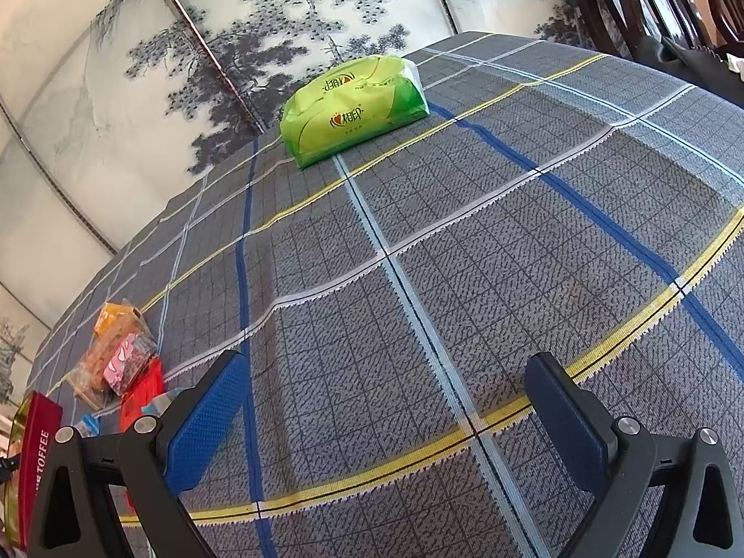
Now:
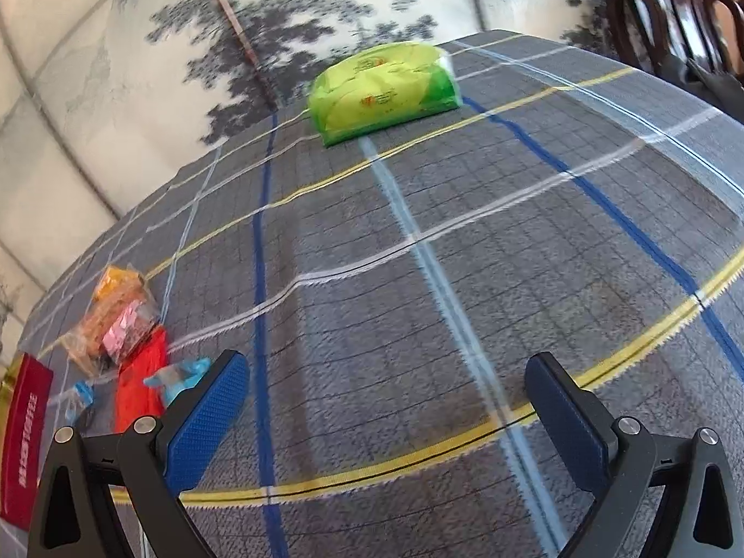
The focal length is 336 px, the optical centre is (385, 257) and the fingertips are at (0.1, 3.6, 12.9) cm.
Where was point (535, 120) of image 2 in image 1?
[502, 120]
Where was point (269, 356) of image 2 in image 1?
[254, 378]
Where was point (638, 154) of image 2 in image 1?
[608, 142]
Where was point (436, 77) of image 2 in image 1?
[400, 89]
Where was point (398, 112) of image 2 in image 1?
[367, 128]
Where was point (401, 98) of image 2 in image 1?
[368, 114]
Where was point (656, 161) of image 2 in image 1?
[627, 146]
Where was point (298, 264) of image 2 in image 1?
[276, 288]
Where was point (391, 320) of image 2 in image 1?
[362, 336]
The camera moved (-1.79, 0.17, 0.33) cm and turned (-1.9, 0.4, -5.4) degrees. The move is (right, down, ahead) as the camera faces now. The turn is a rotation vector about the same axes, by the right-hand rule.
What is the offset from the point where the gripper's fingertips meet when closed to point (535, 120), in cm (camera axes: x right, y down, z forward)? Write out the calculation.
Match in image 1: (502, 120)
Lens distortion: too large to triangulate
Depth ≈ 23.0 cm
Right of the camera ≈ 11.8 cm
Down from the camera ≈ -10.7 cm
Offset = (right, down, depth) - fingertips = (11.8, -10.7, 23.0) - (0.1, 3.6, 12.9) = (11.7, -14.3, 10.1) cm
Is that point where the fingertips would close? no
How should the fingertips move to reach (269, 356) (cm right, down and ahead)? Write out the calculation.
Match in image 1: (254, 378)
Lens distortion: too large to triangulate
Depth ≈ 16.4 cm
Right of the camera ≈ -6.1 cm
Down from the camera ≈ 5.3 cm
Offset = (right, down, depth) - fingertips = (-6.1, 5.3, 16.4) - (0.1, 3.6, 12.9) = (-6.2, 1.7, 3.5) cm
Is that point where the fingertips would close? no
